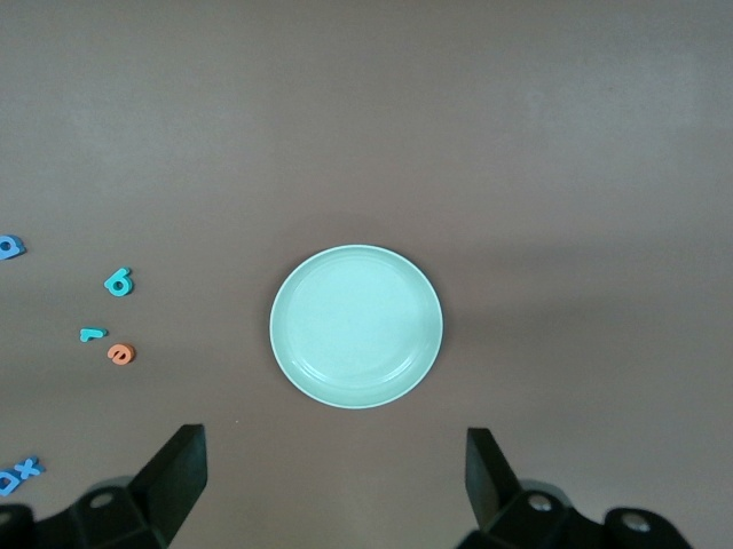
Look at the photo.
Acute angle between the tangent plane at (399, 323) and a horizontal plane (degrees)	2
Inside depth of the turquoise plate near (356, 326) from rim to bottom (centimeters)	2
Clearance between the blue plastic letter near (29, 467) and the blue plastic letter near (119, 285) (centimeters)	24
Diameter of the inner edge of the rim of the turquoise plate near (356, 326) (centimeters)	19
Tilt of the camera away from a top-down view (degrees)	12
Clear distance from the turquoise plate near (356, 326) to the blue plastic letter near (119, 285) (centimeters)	16
